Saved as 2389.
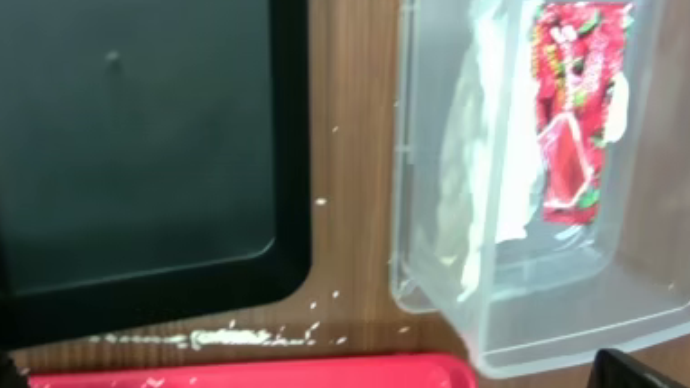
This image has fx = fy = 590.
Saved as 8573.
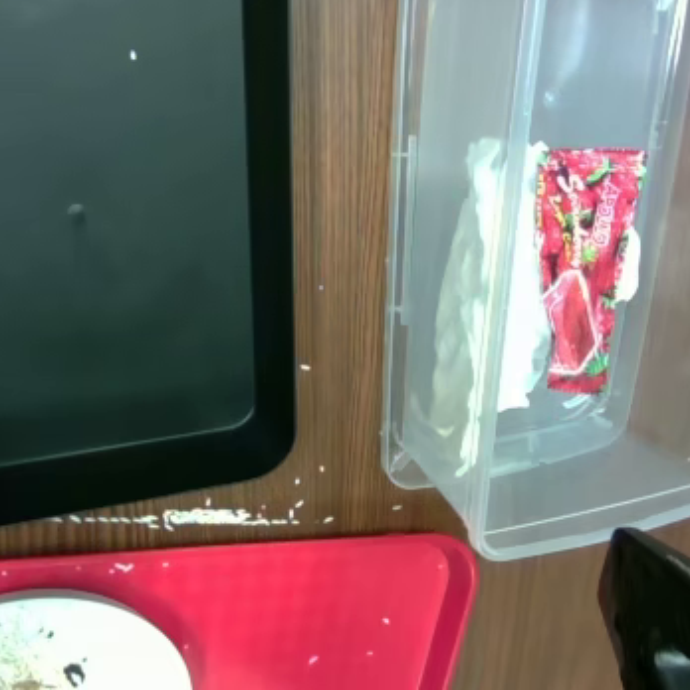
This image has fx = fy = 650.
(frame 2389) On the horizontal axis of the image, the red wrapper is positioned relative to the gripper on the right.
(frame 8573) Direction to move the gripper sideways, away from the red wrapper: left.
